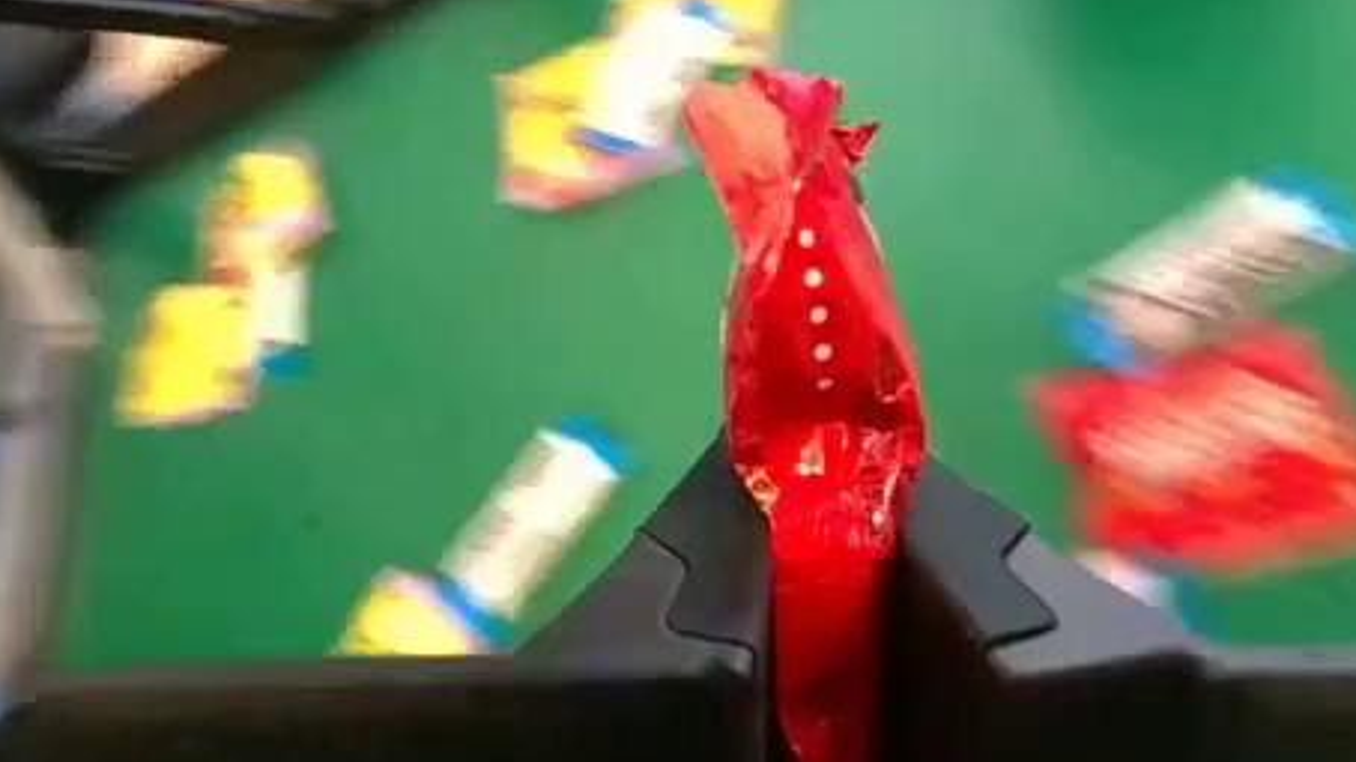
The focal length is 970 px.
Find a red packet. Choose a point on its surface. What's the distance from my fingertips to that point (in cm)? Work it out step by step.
Where the fingertips would meet: at (814, 450), depth ≈ 10.9 cm
Red packet: at (819, 369), depth ≈ 7.9 cm
Forward = object depth - fingertip depth = 7.9 - 10.9 = -3.0 cm
Right of the fingertips ≈ -0.2 cm
Down from the fingertips ≈ -1.2 cm
Distance = sqrt(forward^2 + right^2 + down^2) = sqrt((-3.0)^2 + (-0.2)^2 + (-1.2)^2) = 3.2 cm
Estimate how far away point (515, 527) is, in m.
0.403
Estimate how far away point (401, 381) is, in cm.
47.6
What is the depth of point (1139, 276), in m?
0.340
